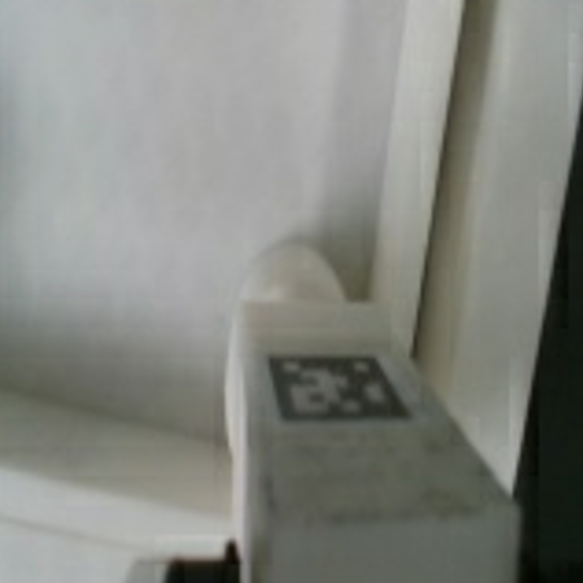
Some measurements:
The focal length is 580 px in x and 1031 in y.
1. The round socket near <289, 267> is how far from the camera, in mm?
151
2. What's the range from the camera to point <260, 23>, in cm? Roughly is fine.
15
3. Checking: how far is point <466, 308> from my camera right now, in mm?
132
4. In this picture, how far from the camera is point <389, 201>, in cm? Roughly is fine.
15
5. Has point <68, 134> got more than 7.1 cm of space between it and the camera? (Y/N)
Y
